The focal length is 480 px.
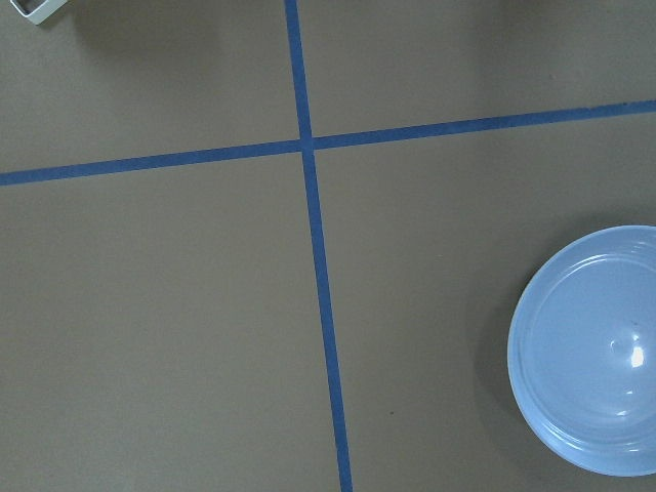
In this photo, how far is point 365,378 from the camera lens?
0.399 m

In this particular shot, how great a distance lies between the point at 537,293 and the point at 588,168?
114 millimetres

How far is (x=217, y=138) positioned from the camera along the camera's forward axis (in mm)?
389

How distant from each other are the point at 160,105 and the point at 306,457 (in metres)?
0.315

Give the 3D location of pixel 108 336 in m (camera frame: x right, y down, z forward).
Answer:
(-0.182, 0.072, 0.393)

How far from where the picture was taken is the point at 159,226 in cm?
39.0

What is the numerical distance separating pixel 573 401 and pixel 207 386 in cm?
30.6

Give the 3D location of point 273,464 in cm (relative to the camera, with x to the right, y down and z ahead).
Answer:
(-4.6, 18.1, 40.0)

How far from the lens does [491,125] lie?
0.393 metres

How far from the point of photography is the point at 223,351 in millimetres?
395

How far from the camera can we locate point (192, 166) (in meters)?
0.389

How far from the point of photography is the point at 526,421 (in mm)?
408

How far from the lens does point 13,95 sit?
0.384 meters

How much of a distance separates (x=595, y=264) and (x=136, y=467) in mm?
417

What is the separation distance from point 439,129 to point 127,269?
0.919ft

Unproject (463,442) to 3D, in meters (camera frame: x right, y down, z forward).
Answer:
(0.115, 0.164, 0.404)

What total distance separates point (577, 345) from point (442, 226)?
0.152 metres

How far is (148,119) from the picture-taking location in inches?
15.23
